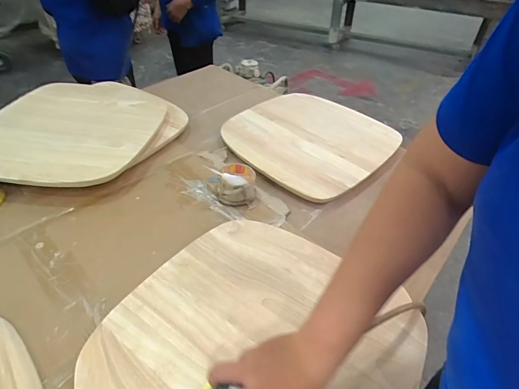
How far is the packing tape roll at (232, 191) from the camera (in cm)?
74.9
